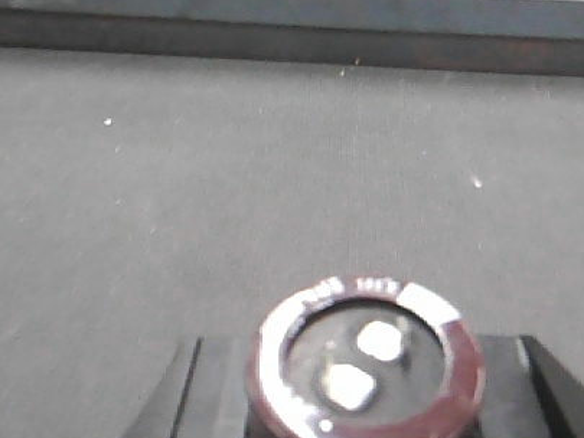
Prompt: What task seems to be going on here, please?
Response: Gripping or handling a round object

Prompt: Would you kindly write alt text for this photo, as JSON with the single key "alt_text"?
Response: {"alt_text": "Close view of a round object with a reddish and white rim near a gripper, above a grey surface with a dark edge along the top."}

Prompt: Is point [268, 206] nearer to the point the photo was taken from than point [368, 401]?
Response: No.

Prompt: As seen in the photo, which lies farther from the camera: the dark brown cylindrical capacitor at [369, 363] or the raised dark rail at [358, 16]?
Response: raised dark rail

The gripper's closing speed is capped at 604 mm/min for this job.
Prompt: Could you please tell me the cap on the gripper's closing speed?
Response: The gripper's closing speed is capped at 604 mm/min.

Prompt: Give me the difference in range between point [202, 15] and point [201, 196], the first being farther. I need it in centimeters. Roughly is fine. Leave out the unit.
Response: 14

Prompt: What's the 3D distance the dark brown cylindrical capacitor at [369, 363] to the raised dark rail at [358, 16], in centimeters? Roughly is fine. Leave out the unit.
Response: 63

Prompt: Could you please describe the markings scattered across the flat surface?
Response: The surface is dotted with small pale specks.

